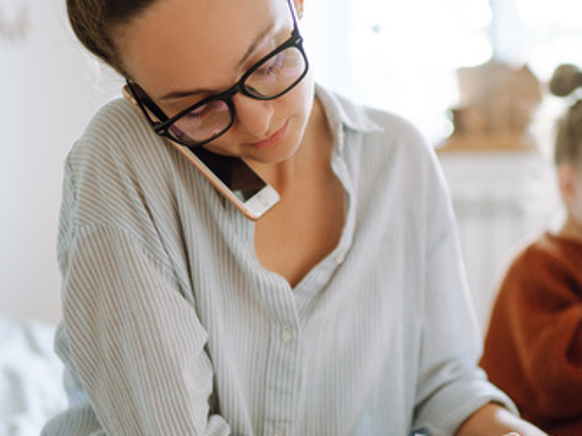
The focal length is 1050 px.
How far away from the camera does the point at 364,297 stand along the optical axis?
1.05 m

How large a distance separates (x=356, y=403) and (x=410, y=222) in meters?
0.21

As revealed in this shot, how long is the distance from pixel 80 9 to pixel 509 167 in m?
2.23

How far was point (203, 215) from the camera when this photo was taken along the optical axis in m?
0.98

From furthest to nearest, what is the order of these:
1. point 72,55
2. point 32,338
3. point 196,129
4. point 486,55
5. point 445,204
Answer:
1. point 486,55
2. point 72,55
3. point 32,338
4. point 445,204
5. point 196,129

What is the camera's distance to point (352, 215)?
105 centimetres

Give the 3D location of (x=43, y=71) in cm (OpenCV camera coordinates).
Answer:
(-66, -39, 293)

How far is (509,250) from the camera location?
3.06 meters

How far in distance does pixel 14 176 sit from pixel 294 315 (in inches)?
82.1

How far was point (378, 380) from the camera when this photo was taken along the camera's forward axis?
1046mm

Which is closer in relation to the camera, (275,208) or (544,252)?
(275,208)

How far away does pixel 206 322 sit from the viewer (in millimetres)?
942

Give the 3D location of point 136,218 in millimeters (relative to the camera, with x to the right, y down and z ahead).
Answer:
(-131, 1, 922)

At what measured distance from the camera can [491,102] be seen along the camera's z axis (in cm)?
302

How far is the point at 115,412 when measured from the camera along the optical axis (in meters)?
0.88

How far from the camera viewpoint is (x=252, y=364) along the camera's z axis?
3.17 feet

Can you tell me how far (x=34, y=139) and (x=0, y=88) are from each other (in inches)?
7.0

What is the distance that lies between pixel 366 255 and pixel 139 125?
25 centimetres

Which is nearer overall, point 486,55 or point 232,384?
point 232,384

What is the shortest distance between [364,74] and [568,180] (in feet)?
5.59

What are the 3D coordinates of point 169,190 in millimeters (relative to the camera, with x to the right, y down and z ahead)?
(-108, -24, 965)

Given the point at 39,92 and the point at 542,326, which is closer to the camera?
the point at 542,326

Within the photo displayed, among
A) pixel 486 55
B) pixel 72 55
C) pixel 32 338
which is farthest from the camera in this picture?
pixel 486 55
